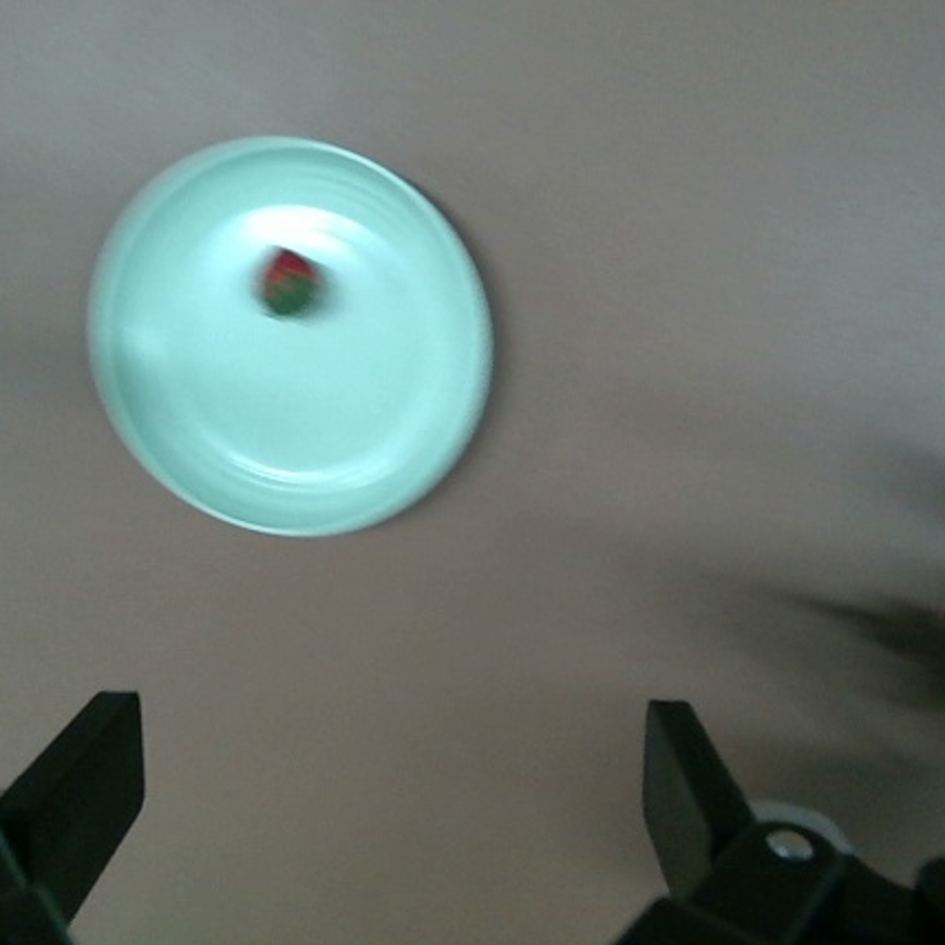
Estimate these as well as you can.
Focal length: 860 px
### How far does the hand have to reach forward to get level with the strawberry in inches? Leave out the unit.
10.5

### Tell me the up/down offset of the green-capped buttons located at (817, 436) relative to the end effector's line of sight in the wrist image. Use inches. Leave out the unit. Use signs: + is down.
no green-capped buttons in view

### hmm, the plate located at (316, 427)... left of my hand or right?
left

